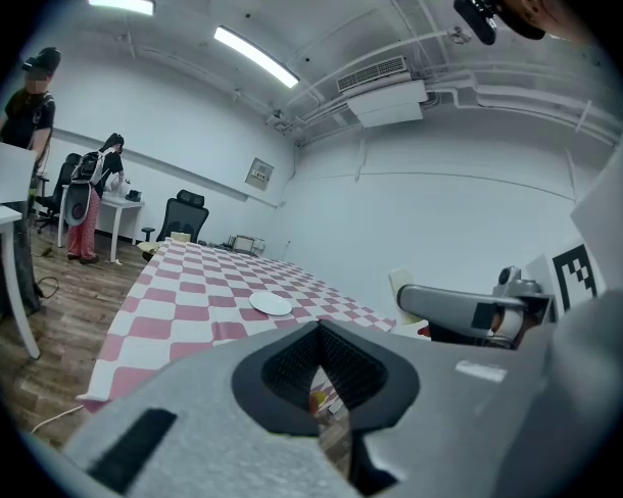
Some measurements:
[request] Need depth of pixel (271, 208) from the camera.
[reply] 2.61 meters
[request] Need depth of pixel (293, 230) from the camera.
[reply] 2.27 meters
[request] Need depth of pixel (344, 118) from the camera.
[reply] 1.76 meters
